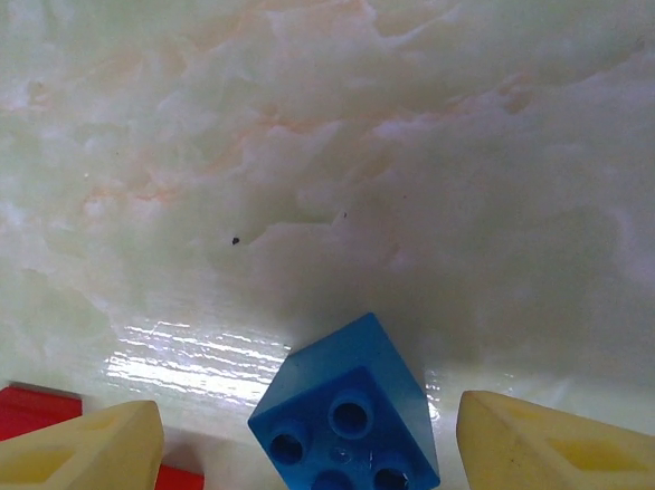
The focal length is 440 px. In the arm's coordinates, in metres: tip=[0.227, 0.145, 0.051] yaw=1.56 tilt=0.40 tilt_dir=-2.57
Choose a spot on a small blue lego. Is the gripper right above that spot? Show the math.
Small blue lego: at (348, 419)
Spot straight below the gripper: (312, 409)
Offset right in the picture ~ 0.008 m
Offset up in the picture ~ -0.001 m
Picture right, in the arm's axes = (cos(yaw), sin(yaw)) = (cos(1.56), sin(1.56)) = (0.011, 1.000)
Picture up, in the arm's axes = (-sin(yaw), cos(yaw)) = (-1.000, 0.011)
Move = offset right * picture right + offset up * picture up = 0.008 * (0.011, 1.000) + (-0.001) * (-1.000, 0.011) = (0.001, 0.008) m
Target = tip + move = (0.227, 0.145) + (0.001, 0.008) = (0.228, 0.153) m
Distance to move = sqrt(0.001**2 + 0.008**2) = 0.008 m
Lined up (within 0.02 m)? 0.008 < 0.02, so yes
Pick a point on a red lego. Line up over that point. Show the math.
Red lego: at (24, 413)
Spot straight below the gripper: (312, 409)
Offset right in the picture ~ -0.108 m
Offset up in the picture ~ -0.024 m
Picture right, in the arm's axes = (cos(yaw), sin(yaw)) = (cos(1.56), sin(1.56)) = (0.011, 1.000)
Picture up, in the arm's axes = (-sin(yaw), cos(yaw)) = (-1.000, 0.011)
Move = offset right * picture right + offset up * picture up = -0.108 * (0.011, 1.000) + (-0.024) * (-1.000, 0.011) = (0.023, -0.108) m
Target = tip + move = (0.227, 0.145) + (0.023, -0.108) = (0.250, 0.037) m
Distance to move = sqrt(0.023**2 + (-0.108)**2) = 0.110 m
Lined up before moving (within 0.02 m)? 0.110 >= 0.02, so no
